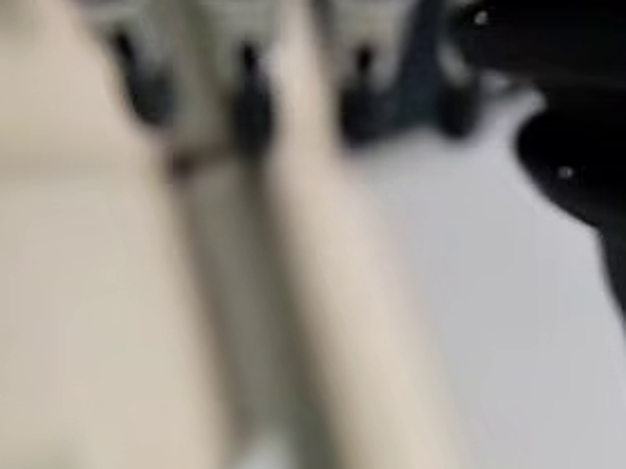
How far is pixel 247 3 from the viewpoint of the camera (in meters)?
0.137

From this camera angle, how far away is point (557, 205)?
3.04 inches

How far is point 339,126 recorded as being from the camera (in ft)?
0.547

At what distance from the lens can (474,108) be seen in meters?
0.166

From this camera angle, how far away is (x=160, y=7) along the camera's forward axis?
0.431ft
